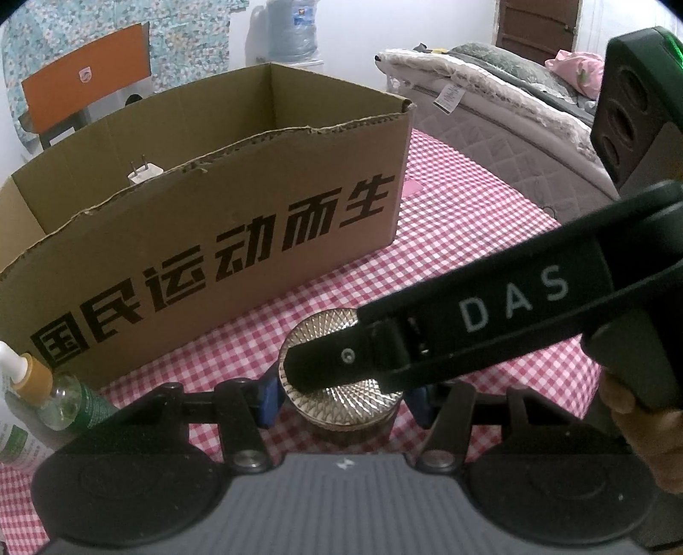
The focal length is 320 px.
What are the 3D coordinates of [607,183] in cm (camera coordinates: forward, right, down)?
(35.2, 41.3, -16.8)

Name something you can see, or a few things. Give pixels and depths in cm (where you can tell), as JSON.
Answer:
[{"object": "white tube", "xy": [13, 439]}, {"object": "tan dropper cap", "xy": [34, 382]}, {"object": "red-and-white checked tablecloth", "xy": [469, 238], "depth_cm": 24.8}, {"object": "water jug", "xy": [290, 30]}, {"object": "quilted cover", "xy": [490, 106], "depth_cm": 48.2}, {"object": "faceted silver lid", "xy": [341, 397], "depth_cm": 12.2}]

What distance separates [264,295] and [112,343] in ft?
0.327

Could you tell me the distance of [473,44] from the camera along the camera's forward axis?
0.625 metres

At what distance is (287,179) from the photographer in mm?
144

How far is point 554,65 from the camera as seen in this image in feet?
2.170

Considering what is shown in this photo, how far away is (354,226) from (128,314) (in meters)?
0.143

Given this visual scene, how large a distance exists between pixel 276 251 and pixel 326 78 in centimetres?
14.4

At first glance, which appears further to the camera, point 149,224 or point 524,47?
point 524,47

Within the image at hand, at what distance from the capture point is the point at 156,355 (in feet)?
0.559

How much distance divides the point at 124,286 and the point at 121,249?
0.022m

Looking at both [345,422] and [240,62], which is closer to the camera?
[345,422]

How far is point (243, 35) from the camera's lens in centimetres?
123.3

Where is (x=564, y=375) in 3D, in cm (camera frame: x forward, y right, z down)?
(16.4, 14.2, 5.5)

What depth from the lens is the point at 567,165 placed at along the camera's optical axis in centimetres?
41.3

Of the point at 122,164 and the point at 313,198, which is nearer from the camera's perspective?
the point at 313,198

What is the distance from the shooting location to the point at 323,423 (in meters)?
0.117

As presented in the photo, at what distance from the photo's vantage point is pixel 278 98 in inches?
11.20
